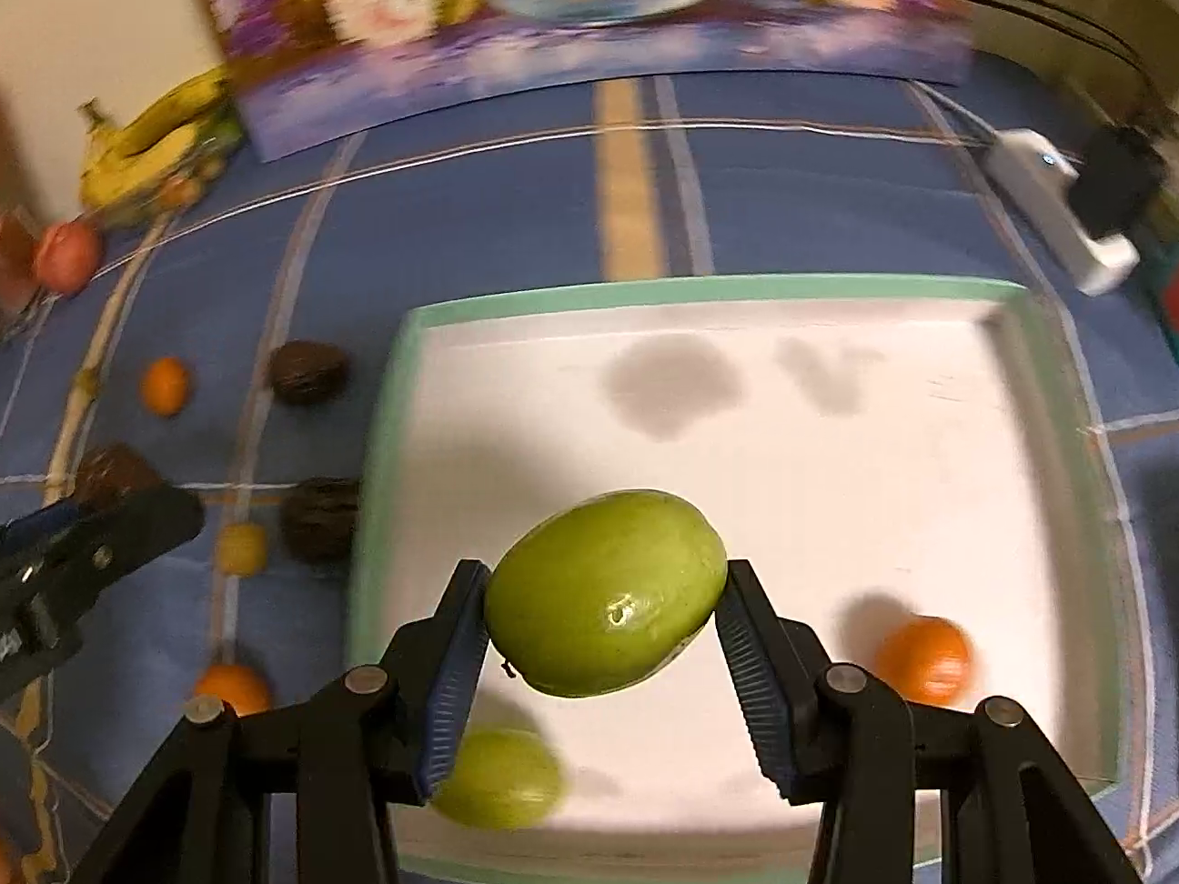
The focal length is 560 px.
<question>To centre the small orange fruit at pixel [922, 661] in the next shot, should the wrist yaw left or right?</question>
<answer>right</answer>
<question>If a caption for this image read 'the green fruit at pixel [609, 587] is on the right, the small orange fruit at pixel [922, 661] is on the left', would the caption contain an error?</question>
<answer>yes</answer>
<question>A robot ignoring depth compares the image sizes of the green fruit at pixel [609, 587] and the small orange fruit at pixel [922, 661]. Would it overestimate or underestimate the true size of the small orange fruit at pixel [922, 661] relative to the green fruit at pixel [609, 587]?</question>
<answer>underestimate</answer>
